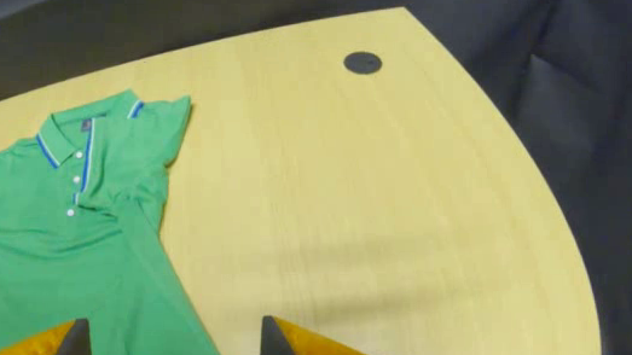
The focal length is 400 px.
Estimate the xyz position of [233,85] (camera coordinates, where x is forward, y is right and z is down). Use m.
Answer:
(0.528, -0.111, -0.148)

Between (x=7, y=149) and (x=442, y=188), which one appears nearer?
(x=442, y=188)

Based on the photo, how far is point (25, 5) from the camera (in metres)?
0.420

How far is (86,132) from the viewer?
477mm

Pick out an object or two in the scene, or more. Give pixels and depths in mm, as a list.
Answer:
- wooden table [417, 220]: 384 mm
- green polo shirt [77, 280]: 330 mm

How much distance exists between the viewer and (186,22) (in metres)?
0.556

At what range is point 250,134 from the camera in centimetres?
46.4

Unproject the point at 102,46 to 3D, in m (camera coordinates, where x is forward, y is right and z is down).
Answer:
(0.539, -0.339, -0.252)

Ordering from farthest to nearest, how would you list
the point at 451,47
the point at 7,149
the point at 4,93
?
the point at 451,47 → the point at 4,93 → the point at 7,149

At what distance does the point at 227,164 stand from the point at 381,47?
1.059 ft

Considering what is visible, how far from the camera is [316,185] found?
1.356 feet

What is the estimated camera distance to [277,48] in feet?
1.909

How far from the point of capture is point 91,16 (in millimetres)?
485

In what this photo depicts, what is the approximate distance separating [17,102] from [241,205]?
1.691ft

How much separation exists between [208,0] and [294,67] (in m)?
0.182

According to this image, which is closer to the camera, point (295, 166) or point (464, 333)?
point (464, 333)

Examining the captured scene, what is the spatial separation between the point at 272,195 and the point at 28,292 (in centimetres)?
29.2

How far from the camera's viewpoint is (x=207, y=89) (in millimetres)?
524
